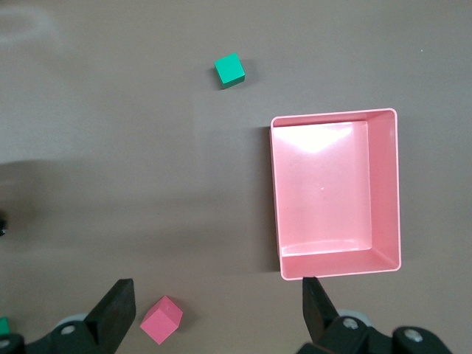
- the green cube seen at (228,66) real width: 4.8 cm
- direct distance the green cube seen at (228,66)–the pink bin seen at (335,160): 30.8 cm
